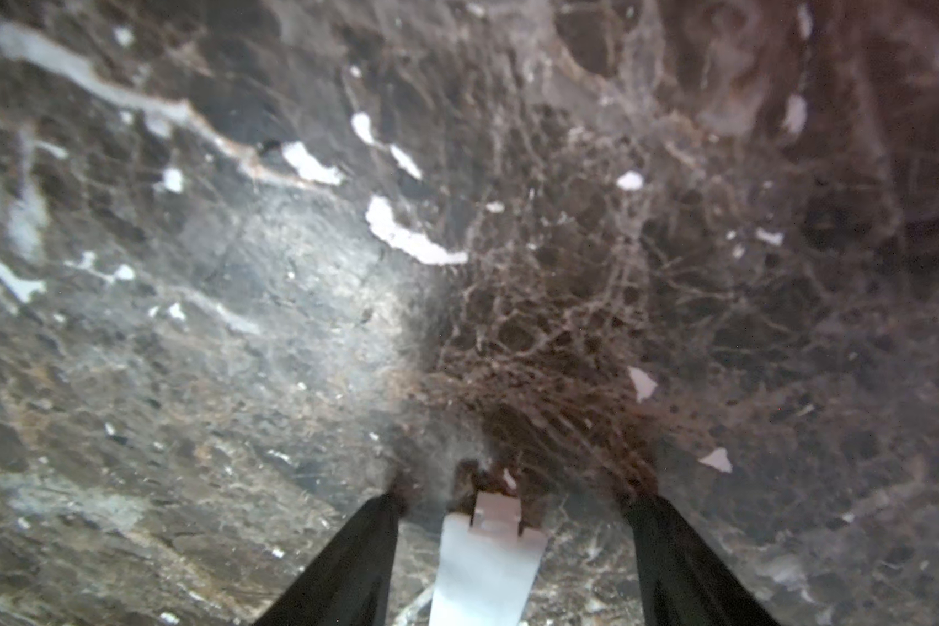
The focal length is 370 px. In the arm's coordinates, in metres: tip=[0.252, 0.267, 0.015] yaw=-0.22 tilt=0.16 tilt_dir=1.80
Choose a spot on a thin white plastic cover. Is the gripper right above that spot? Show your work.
Thin white plastic cover: pixel (489, 560)
Where the gripper would land: (508, 519)
Gap right in the image ≈ -0.004 m
Gap up in the image ≈ -0.005 m
Image right, in the arm's axes = (cos(yaw), sin(yaw)) = (cos(-0.22), sin(-0.22)) = (0.976, -0.218)
Image up, in the arm's axes = (-sin(yaw), cos(yaw)) = (0.218, 0.976)
Move = gap right × image right + gap up × image up = -0.004 × (0.976, -0.218) + (-0.005) × (0.218, 0.976) = (-0.005, -0.004) m
Target = tip + move = (0.252, 0.267) + (-0.005, -0.004) = (0.247, 0.263) m
Distance to move = √((-0.005)² + (-0.004)²) = 0.006 m
Lined up (within 0.02 m)? 0.006 < 0.02, so yes
